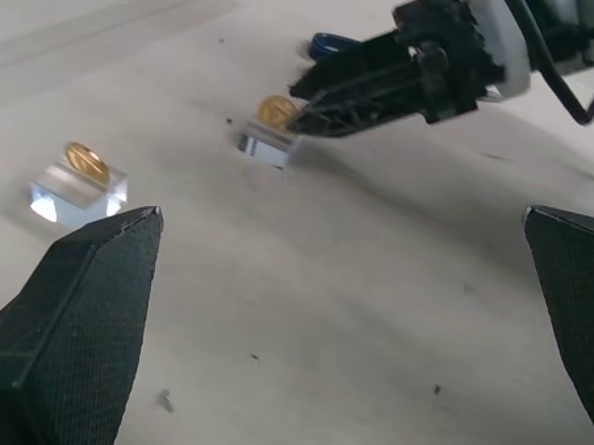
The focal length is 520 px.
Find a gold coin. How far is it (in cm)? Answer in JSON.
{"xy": [87, 163], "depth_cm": 24.4}
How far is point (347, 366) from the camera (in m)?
0.21
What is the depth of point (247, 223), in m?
0.26
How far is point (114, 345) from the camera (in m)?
0.08
